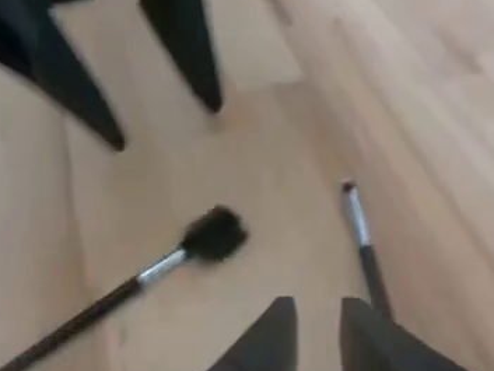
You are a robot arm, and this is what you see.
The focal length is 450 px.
Query: In this photo, is the thin brush located at [361, 247] on the right or the left side of the gripper?
Result: right
Query: Which side of the fluffy-tipped brush located at [200, 242] are the jaws on in the picture, left or right?
Result: right
